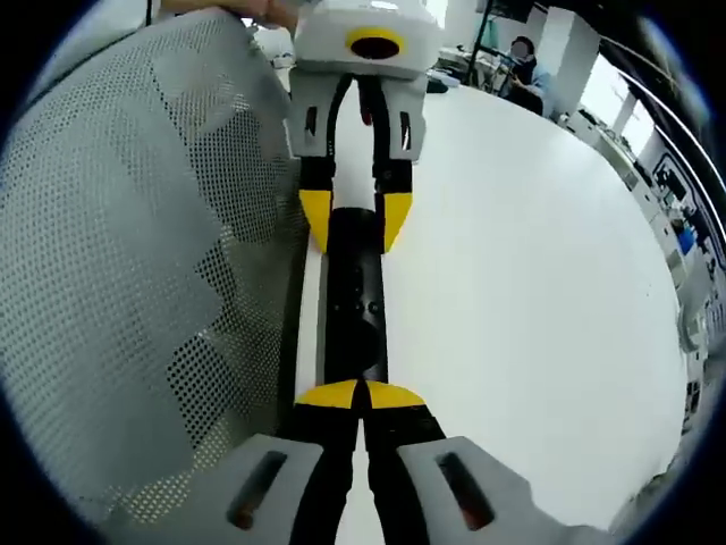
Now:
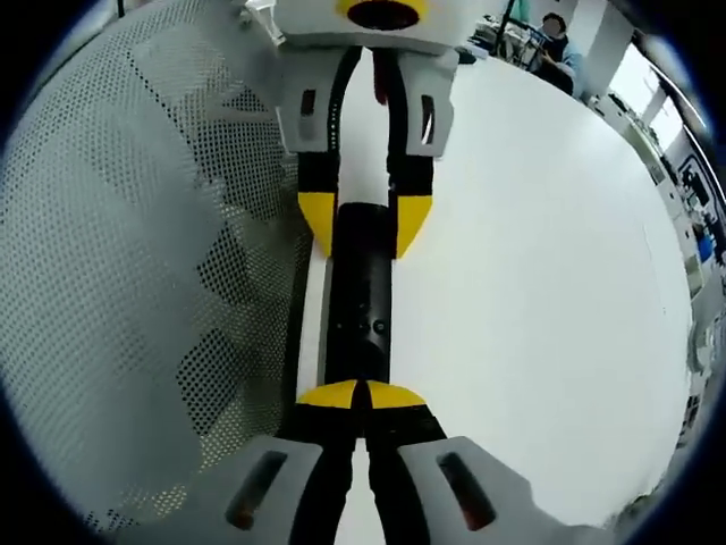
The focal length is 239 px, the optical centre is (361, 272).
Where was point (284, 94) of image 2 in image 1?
[292, 109]
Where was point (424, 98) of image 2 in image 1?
[402, 114]
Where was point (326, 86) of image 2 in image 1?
[325, 104]
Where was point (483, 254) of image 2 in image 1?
[463, 249]
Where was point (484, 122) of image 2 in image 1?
[458, 141]
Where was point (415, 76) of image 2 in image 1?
[394, 97]
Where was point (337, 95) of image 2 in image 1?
[333, 112]
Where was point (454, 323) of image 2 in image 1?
[443, 308]
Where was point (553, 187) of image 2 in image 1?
[523, 193]
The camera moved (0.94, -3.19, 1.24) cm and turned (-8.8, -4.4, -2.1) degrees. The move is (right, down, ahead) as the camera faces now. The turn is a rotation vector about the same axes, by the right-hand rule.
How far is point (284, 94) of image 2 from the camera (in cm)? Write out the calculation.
In image 1: (292, 109)
Lens distortion: too large to triangulate
Depth by eye ≈ 9.3 cm
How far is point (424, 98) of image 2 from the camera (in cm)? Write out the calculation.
In image 1: (402, 114)
Lens distortion: too large to triangulate
Depth by eye ≈ 9.5 cm
